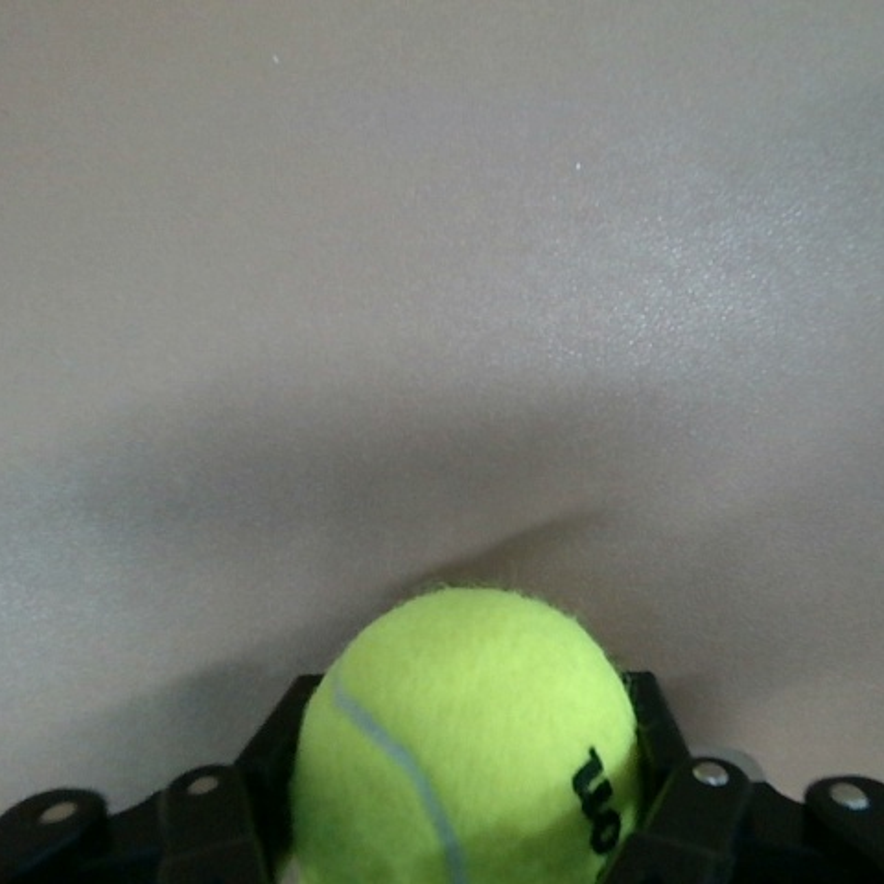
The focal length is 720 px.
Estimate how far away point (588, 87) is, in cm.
15.6
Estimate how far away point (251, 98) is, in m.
0.157
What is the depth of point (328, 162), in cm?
15.8
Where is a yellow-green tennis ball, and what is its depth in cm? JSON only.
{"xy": [468, 744], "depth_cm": 11.2}
